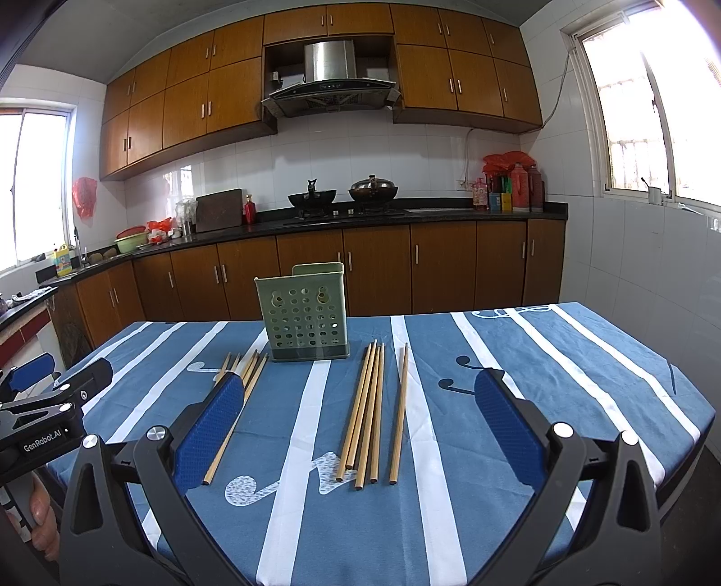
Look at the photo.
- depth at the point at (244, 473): 0.7 ft.
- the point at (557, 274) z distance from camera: 5.4 ft.
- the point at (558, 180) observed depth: 5.0 ft.
